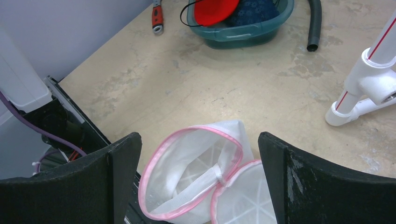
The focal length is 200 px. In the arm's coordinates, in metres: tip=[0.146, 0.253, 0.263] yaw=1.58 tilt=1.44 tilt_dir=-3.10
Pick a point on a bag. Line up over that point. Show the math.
Bag: at (191, 172)
Where the gripper would land: (230, 187)
Offset right in the image ≈ -0.078 m
Offset up in the image ≈ 0.041 m
Image right, in the arm's axes = (cos(yaw), sin(yaw)) = (cos(1.58), sin(1.58)) = (-0.009, 1.000)
Image up, in the arm's axes = (-sin(yaw), cos(yaw)) = (-1.000, -0.009)
Move = offset right × image right + offset up × image up = -0.078 × (-0.009, 1.000) + 0.041 × (-1.000, -0.009) = (-0.040, -0.078) m
Target = tip + move = (0.146, 0.253) + (-0.040, -0.078) = (0.106, 0.175) m
Length of the move = √((-0.040)² + (-0.078)²) = 0.088 m
Lined up before the move (within 0.02 m)? 0.088 ≥ 0.02, so no
